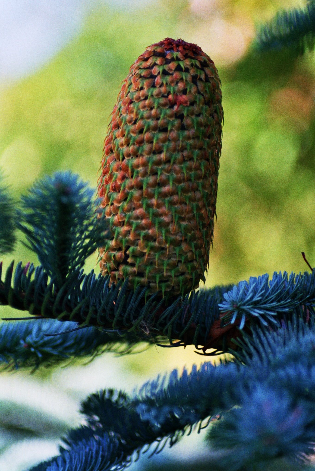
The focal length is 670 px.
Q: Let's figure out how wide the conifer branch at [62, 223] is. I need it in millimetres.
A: 41 millimetres
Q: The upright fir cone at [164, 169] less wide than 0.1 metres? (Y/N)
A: Y
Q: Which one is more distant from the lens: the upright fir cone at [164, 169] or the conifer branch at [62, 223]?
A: the upright fir cone
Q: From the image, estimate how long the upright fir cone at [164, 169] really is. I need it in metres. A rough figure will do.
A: 0.15 metres
